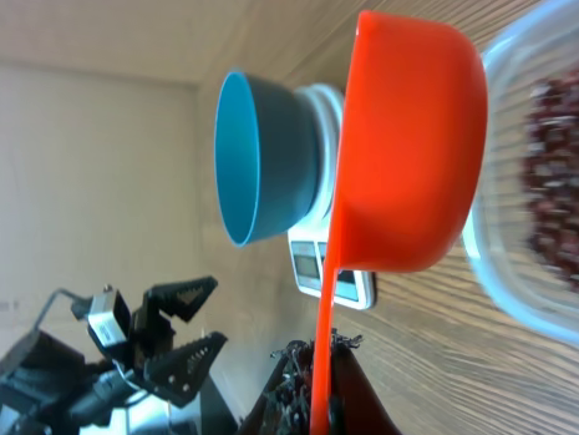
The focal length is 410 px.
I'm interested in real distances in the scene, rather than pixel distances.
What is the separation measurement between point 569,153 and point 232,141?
36.6cm

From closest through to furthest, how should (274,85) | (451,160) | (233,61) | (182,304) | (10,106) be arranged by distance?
(451,160) → (274,85) → (182,304) → (233,61) → (10,106)

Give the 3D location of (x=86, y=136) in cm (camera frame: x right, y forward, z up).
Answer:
(-48.5, 101.9, 19.5)

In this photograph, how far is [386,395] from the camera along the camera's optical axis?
0.352 m

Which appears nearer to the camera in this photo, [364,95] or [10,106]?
[364,95]

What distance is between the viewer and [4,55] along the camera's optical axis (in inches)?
35.59

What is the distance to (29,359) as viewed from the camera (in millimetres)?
431

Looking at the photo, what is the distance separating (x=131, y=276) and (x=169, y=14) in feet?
2.140

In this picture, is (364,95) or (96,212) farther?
(96,212)

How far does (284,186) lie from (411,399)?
203mm

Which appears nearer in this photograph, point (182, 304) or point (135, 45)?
point (182, 304)

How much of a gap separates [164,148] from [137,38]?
1.082 ft

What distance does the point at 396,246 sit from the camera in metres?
0.094

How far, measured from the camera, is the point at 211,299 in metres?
1.116

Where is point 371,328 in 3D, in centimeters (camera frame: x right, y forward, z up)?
(7.7, 37.0, -10.3)

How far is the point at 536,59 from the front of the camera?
5.69 inches

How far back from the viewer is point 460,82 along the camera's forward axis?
0.091 m

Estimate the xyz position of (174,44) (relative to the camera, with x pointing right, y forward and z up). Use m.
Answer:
(-0.228, 0.833, 0.349)

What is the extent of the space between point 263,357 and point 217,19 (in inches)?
23.38

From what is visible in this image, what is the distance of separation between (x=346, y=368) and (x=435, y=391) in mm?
257

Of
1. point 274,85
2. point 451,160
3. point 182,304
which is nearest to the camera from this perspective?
point 451,160

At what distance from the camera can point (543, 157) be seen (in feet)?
0.525

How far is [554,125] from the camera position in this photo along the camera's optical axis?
0.156 metres
